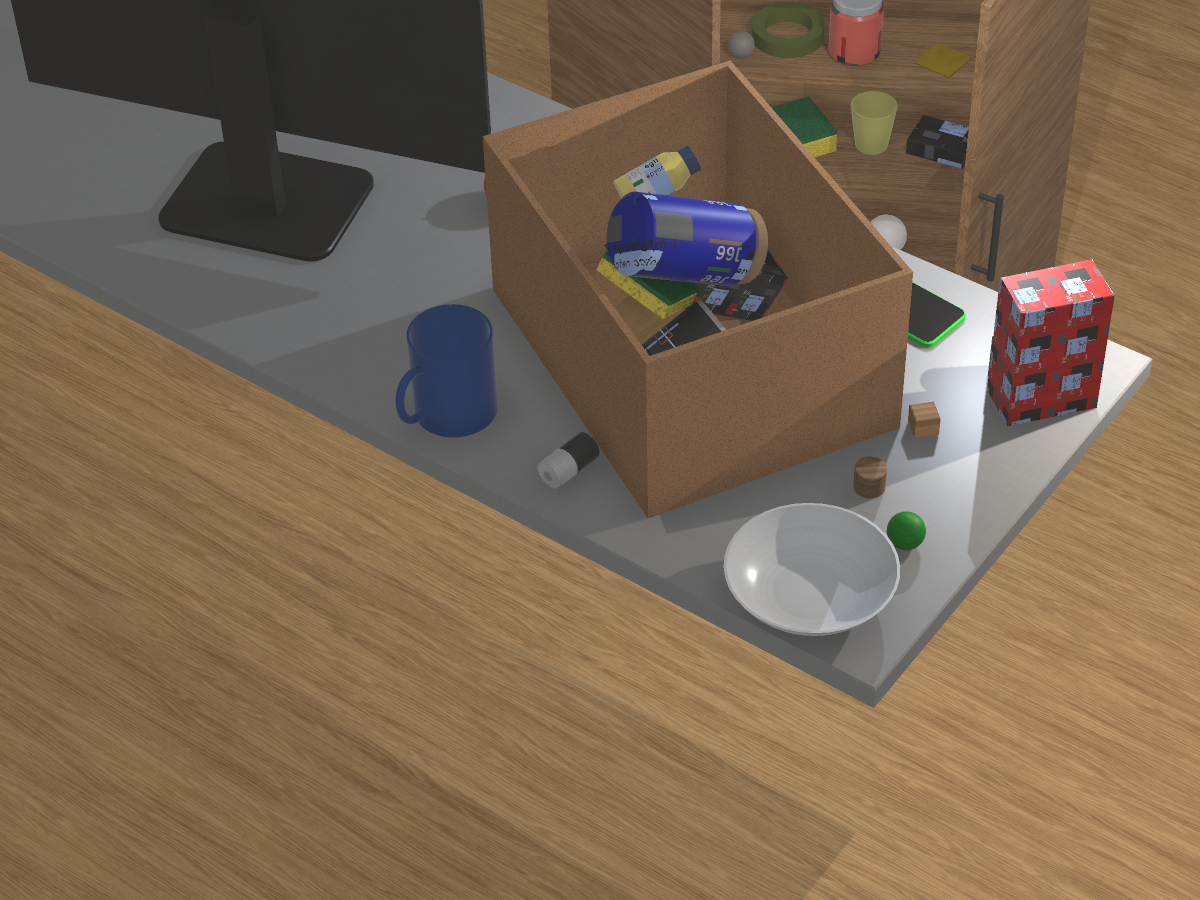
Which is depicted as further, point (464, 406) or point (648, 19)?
point (648, 19)

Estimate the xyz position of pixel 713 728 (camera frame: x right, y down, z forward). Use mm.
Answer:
(155, 380, 3503)

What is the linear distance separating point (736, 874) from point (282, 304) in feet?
3.25

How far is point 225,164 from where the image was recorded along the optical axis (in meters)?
3.07

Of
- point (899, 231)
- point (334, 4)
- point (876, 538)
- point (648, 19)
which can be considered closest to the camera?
point (876, 538)

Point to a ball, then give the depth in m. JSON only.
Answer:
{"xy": [906, 530], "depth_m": 2.588}

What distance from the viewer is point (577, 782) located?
344.2 cm

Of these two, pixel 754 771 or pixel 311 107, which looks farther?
pixel 754 771

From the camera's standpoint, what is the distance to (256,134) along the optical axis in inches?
114.87

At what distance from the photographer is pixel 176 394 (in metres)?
4.00

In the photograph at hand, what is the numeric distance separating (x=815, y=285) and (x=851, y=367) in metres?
0.20

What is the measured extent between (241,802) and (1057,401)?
51.30 inches

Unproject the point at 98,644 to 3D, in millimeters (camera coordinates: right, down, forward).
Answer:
(-711, 276, 3635)

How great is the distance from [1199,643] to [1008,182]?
2.317ft

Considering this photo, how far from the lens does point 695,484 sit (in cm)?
265.3

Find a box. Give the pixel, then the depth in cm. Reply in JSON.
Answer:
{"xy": [1049, 342], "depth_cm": 266.5}

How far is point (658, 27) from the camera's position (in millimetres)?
3590

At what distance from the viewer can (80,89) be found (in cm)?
299.9

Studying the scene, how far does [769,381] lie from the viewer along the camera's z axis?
259.9 cm
